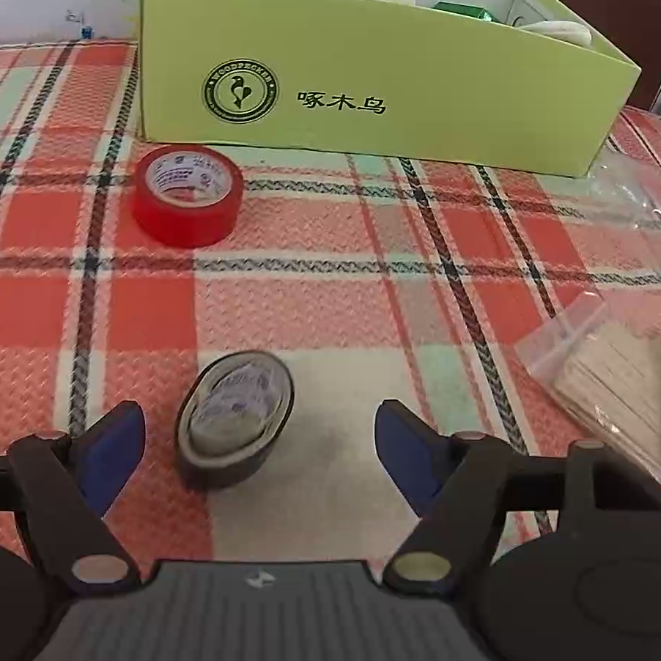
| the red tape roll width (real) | 43 mm |
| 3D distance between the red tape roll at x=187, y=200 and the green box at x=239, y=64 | 72 mm |
